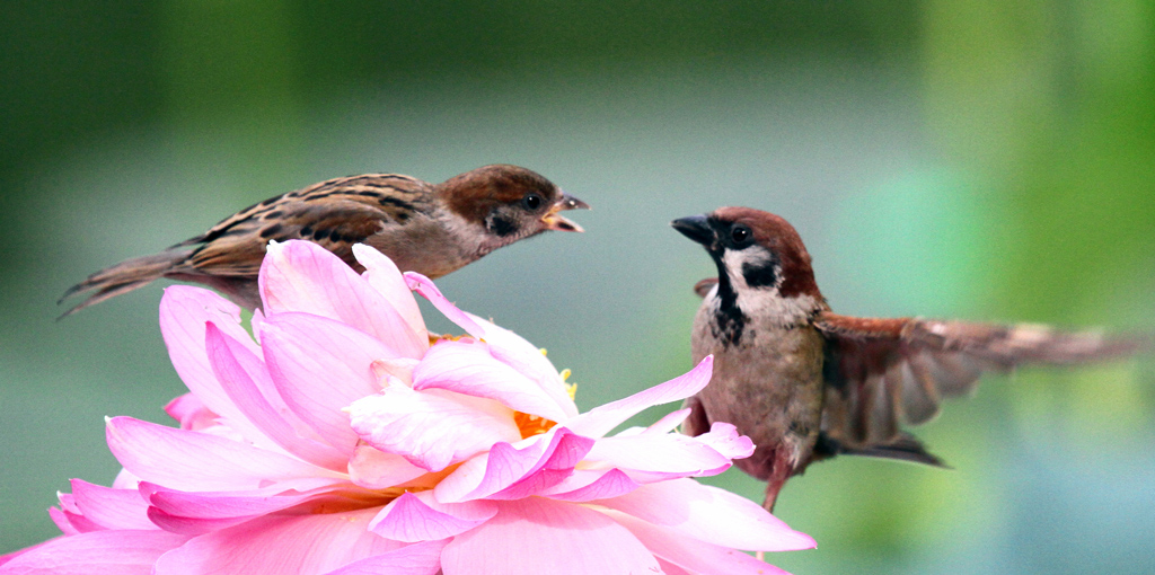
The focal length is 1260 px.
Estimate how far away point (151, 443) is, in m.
0.327
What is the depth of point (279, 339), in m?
0.317
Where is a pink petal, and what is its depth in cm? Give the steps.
Location: (205, 459)
Edges: (108, 442), (342, 479)
Apparent size = sqrt((342 - 108)^2 + (479 - 442)^2) = 237 px
Physical size ≈ 6.2 cm
Distance = focal length * physical size / apparent size = 1260 * 6.2 / 237 = 33.0 cm
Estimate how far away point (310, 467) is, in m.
0.344
